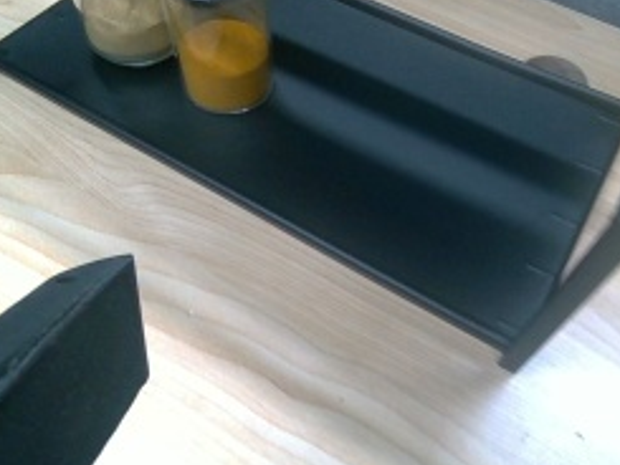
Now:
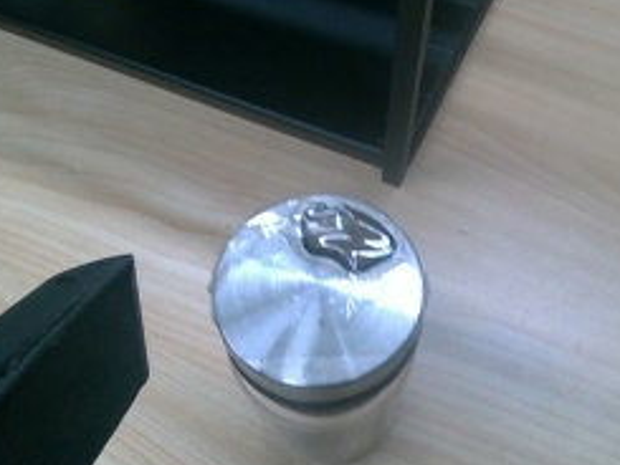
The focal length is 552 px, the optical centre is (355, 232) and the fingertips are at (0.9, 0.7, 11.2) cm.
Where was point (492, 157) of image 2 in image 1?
[610, 349]
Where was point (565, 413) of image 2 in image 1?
out of view
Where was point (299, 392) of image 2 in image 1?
out of view
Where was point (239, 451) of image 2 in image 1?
out of view
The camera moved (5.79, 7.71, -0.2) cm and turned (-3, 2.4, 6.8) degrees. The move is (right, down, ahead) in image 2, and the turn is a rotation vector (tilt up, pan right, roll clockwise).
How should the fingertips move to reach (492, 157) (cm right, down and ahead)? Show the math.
Same point in image 1: (610, 349)
Lens distortion: small
Corrected for the turn = (610, 349) rotated by (3, -2.4, -6.8) degrees = (591, 289)
Disparity in y = 289 − 157 = 132 px
Pixels from centre = 289 − 232 = 57 px
Depth = (focal length × move down − pixels from centre × move ahead) / disparity = (552 × 7.71 − 57 × (-0.2)) / 132 = (4255.92 − (-11.4)) / 132 = 4267.32 / 132 = 32.3 cm
Right of the camera = (x − centre x) × depth / focal length = (492 − 355) × 32.3 / 552 = 8.0 cm
Down from the camera = (y − centre y) × depth / focal length = (157 − 232) × 32.3 / 552 = -4.4 cm
From the fingertips = (right, down, depth) − fingertips = (8.0, -4.4, 32.3) − (0.9, 0.7, 11.2) = (7.1, -5.1, 21.1) cm
Between the fingers? no
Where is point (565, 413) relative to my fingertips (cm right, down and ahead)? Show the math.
Same point in image 1: out of view, so can't triangulate
Depth by eye ≈ 24.4 cm
Right of the camera = (x − centre x) × depth / focal length = (565 − 355) × 24.4 / 552 = 9.3 cm
Down from the camera = (y − centre y) × depth / focal length = (413 − 232) × 24.4 / 552 = 8.0 cm
From the fingertips = (right, down, depth) − fingertips = (9.3, 8.0, 24.4) − (0.9, 0.7, 11.2) = (8.4, 7.3, 13.2) cm
Between the fingers? no
